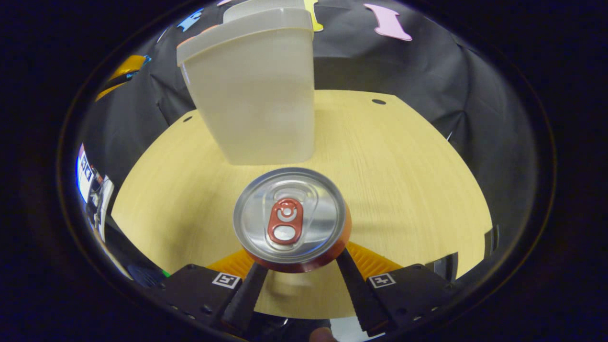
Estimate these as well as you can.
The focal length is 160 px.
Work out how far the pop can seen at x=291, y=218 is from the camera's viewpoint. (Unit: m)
0.087 m
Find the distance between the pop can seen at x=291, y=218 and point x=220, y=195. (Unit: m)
0.200 m
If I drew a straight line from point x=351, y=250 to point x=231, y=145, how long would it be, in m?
0.254 m
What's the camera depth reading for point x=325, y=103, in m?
0.458 m
